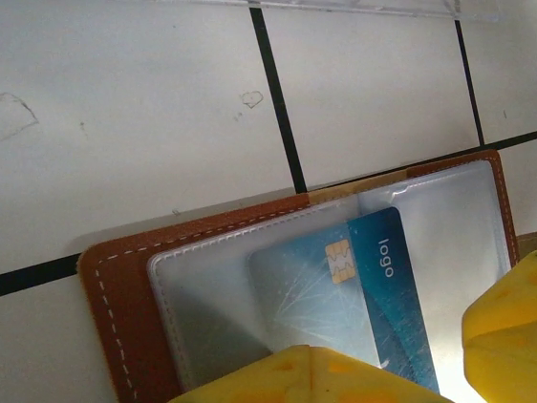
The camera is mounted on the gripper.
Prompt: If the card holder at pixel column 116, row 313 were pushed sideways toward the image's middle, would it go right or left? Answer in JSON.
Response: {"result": "right"}

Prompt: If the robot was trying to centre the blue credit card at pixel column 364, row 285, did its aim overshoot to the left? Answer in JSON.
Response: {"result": "yes"}

